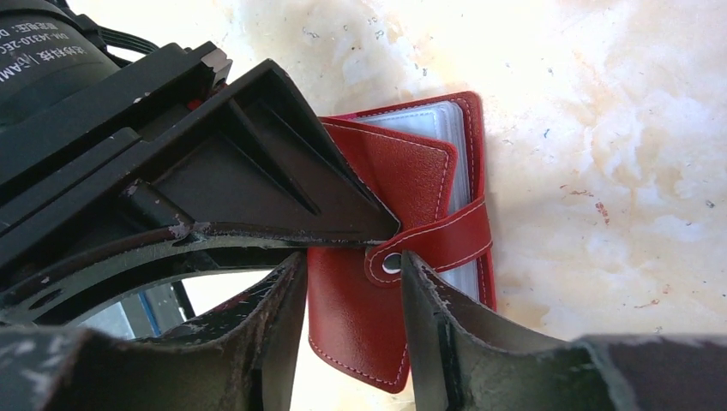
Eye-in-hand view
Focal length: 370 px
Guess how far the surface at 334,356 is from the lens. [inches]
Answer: ~6.4 inches
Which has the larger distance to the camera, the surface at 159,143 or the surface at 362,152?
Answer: the surface at 362,152
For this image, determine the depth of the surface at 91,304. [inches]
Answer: ~4.9 inches
